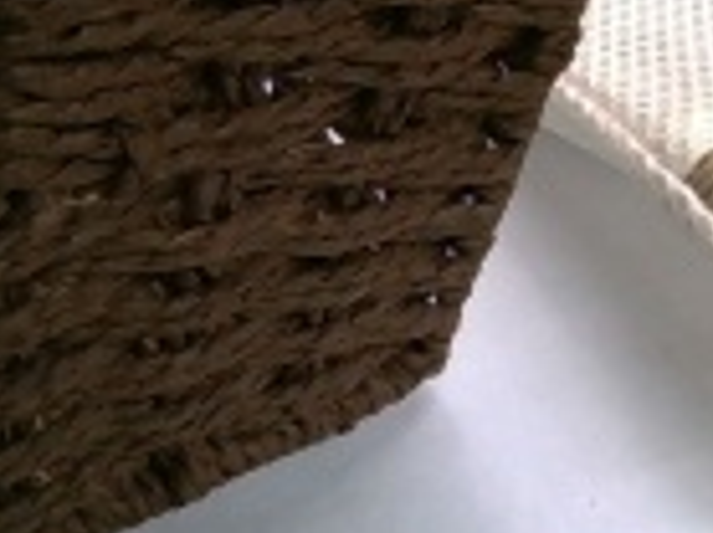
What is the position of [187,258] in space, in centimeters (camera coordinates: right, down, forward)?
(-2.1, -0.1, 13.6)

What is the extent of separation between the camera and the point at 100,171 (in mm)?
117

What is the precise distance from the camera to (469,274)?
18.2 cm

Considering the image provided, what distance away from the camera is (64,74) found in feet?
0.343

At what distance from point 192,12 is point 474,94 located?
2.07 inches

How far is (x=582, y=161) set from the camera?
27.0 centimetres

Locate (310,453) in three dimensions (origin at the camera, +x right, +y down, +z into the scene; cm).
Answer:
(-0.8, 3.1, 19.0)

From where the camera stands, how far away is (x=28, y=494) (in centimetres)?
14.6

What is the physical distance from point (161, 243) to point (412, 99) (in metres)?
0.038

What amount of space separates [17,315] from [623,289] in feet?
0.491

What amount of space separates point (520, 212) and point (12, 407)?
14.2cm

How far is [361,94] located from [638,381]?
10.9 cm

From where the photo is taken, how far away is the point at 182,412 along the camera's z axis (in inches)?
6.18

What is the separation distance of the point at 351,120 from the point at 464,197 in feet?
0.112

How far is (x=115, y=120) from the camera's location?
11.3cm

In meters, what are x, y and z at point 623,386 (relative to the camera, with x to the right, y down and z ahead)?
(0.051, 0.023, 0.220)

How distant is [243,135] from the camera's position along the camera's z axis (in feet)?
0.416

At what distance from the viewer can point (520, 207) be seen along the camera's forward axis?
9.93 inches
